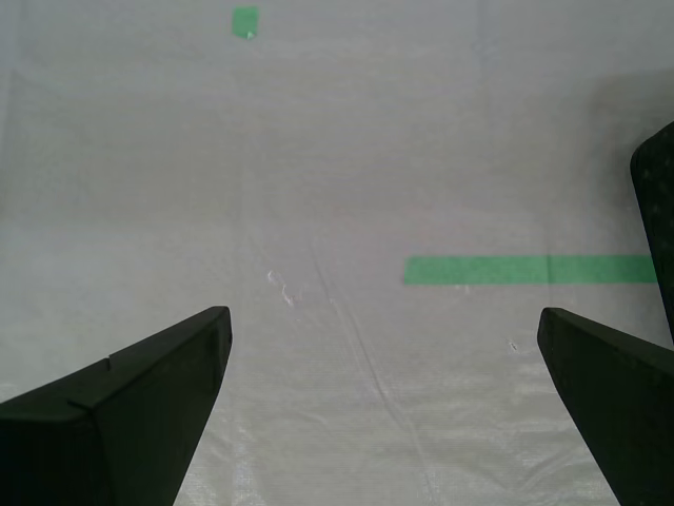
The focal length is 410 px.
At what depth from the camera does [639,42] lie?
293 millimetres

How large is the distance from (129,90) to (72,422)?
0.308 m

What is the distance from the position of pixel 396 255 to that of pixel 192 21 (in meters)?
0.231

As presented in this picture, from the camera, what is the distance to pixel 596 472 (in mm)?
249

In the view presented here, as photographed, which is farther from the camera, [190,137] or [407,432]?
[190,137]

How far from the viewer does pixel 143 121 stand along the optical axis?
293 millimetres

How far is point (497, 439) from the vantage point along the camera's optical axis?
0.253 metres

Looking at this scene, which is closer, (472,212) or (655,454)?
(655,454)

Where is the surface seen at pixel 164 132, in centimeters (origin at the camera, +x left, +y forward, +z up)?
(12.9, 29.2, 8.8)

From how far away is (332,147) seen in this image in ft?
0.940

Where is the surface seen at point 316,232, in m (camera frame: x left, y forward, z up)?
(0.020, 0.277, 0.016)

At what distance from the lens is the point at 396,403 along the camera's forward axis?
258 millimetres

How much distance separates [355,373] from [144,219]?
176 mm

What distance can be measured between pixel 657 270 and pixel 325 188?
0.225 meters

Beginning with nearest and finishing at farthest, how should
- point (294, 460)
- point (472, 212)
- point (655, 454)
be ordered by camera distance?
1. point (655, 454)
2. point (294, 460)
3. point (472, 212)

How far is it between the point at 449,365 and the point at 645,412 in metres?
0.194

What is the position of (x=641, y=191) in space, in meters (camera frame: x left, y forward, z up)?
(-0.197, 0.272, 0.044)

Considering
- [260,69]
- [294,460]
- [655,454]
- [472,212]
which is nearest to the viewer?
[655,454]

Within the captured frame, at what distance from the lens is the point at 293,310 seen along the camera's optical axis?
10.59 inches

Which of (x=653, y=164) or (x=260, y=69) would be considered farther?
(x=260, y=69)

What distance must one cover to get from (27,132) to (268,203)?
0.609 ft

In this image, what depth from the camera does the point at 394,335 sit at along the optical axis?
0.870 ft

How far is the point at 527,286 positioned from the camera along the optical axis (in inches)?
10.56
